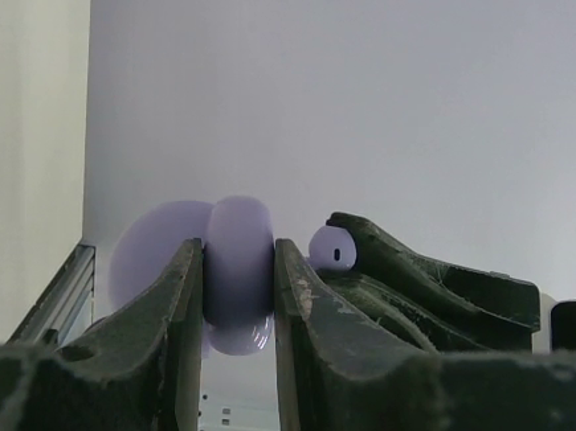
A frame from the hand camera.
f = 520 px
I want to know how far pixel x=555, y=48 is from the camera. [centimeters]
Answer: 75.5
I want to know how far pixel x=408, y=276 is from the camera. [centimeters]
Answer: 19.4
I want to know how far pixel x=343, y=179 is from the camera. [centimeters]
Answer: 79.2
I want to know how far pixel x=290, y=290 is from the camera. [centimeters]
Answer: 10.5
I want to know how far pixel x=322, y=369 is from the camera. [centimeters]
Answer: 7.0
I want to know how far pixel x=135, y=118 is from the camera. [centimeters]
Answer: 73.6
